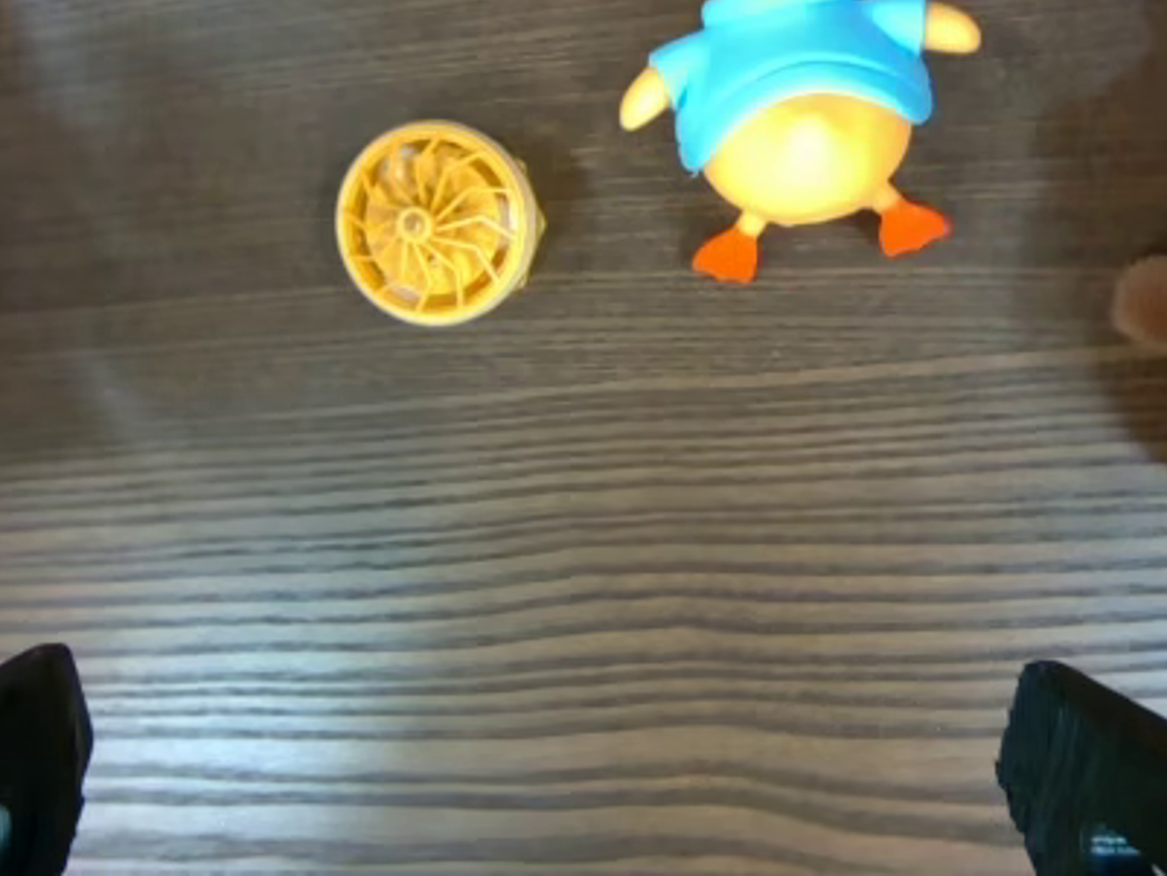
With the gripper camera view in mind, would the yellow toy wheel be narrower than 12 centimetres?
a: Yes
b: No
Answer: a
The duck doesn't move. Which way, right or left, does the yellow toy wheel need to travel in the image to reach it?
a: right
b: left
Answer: a
